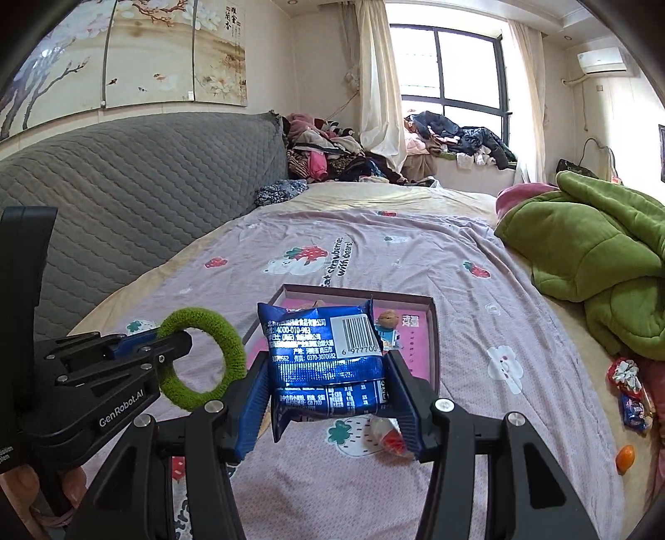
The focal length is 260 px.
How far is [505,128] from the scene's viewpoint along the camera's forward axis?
224.4 cm

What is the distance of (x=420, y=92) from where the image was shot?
2.401m

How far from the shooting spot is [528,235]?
22.38 inches

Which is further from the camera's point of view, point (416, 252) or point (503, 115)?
point (503, 115)

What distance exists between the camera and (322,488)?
210 millimetres

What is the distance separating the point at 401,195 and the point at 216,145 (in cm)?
100.0

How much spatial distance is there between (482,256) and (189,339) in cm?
70.8

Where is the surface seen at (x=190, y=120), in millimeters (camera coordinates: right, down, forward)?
(-654, -799, 864)

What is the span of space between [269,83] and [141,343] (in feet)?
8.011

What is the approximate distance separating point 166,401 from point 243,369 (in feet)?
0.841

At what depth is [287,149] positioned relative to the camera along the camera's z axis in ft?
5.697

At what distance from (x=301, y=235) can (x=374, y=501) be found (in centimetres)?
73.3

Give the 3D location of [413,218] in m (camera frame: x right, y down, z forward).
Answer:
(0.318, -0.277, 0.915)

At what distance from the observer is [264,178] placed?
141.1 cm

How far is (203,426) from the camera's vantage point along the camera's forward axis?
0.064 m

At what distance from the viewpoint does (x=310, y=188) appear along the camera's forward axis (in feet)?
5.117

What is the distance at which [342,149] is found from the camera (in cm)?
184.2

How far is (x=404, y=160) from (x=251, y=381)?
2577mm

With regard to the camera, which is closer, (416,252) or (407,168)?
(416,252)

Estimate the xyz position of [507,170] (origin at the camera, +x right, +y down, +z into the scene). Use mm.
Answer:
(1960, -1327, 2090)

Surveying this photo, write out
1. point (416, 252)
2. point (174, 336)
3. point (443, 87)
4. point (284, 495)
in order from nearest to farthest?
point (174, 336)
point (284, 495)
point (416, 252)
point (443, 87)

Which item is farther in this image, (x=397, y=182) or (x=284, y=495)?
(x=397, y=182)

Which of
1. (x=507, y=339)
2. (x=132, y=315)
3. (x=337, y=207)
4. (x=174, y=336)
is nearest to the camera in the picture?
(x=174, y=336)
